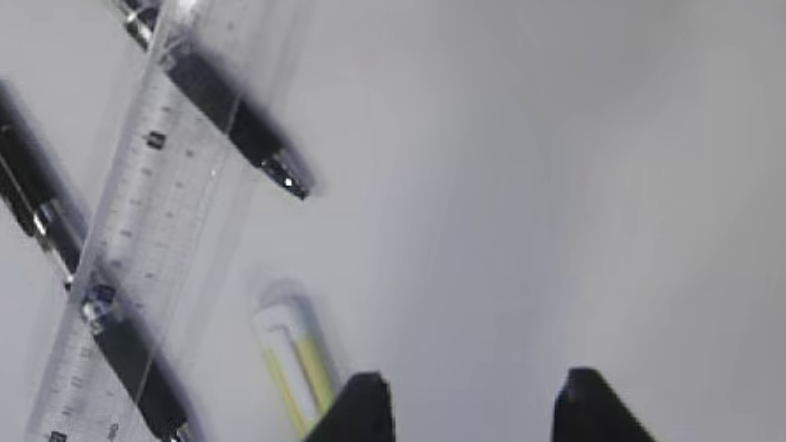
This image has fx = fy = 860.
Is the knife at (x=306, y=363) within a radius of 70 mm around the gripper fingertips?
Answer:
No.
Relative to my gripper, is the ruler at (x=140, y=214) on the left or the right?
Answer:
Left, judging by the image.
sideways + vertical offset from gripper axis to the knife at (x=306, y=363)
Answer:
It's 48 mm to the left and 79 mm down in the gripper's frame.
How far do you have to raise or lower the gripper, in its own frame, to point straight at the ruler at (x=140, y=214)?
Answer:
The up/down move of the end effector in its own frame that lines it up with the ruler at (x=140, y=214) is 38 mm down.
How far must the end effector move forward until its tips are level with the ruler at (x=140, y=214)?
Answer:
146 mm.
